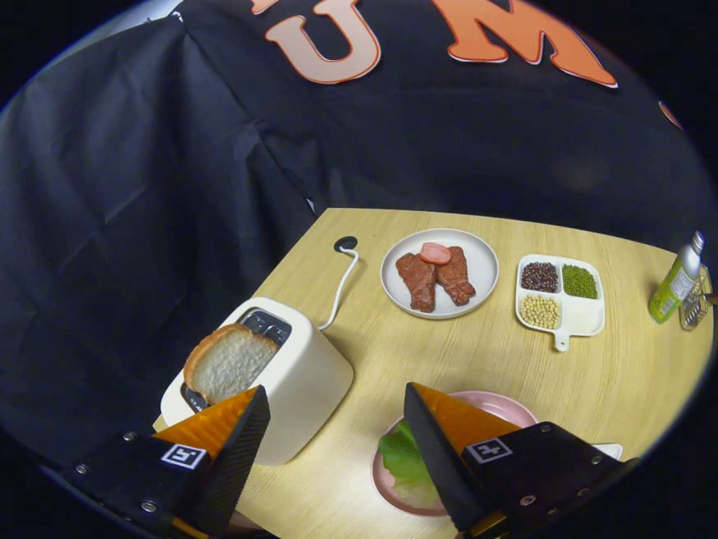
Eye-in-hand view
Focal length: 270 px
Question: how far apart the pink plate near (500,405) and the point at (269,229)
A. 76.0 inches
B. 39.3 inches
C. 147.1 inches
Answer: B

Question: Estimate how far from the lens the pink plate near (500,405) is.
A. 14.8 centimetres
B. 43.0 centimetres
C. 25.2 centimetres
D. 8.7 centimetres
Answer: C

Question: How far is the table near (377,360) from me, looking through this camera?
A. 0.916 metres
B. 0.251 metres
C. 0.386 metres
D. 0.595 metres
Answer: C

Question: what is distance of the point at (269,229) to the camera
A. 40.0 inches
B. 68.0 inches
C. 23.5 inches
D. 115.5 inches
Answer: A

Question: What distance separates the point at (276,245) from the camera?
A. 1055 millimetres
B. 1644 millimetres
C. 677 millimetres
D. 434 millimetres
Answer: A

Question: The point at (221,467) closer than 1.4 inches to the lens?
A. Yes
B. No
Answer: B

